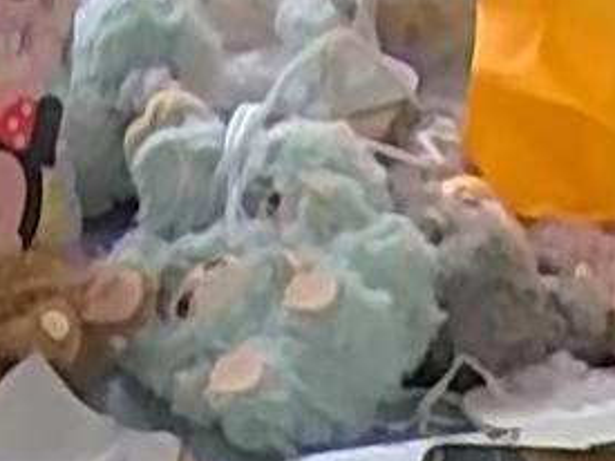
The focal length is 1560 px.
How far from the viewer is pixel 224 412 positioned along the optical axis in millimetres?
656

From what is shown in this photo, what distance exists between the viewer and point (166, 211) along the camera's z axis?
0.787 meters

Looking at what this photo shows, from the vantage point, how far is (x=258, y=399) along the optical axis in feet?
2.064

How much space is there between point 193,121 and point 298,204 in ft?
0.382

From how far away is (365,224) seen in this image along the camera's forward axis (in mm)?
694

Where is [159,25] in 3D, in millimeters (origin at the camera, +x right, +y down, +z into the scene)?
(-79, -109, 844)

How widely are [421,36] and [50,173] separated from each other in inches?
16.29

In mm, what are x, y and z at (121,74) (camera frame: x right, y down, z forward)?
(-100, -84, 853)

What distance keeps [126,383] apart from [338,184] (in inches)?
5.40

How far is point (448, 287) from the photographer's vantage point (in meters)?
0.689

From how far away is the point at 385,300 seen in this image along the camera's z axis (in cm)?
66.9

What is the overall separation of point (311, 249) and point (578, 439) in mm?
140

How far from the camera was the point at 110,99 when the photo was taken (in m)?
0.852

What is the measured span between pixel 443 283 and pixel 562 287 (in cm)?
7.6

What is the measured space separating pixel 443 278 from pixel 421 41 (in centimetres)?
41.7

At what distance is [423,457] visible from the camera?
24.10 inches

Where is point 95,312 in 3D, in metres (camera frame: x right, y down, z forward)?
(-0.096, 0.037, 0.704)

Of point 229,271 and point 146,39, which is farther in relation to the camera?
point 146,39

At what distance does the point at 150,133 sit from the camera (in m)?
0.803
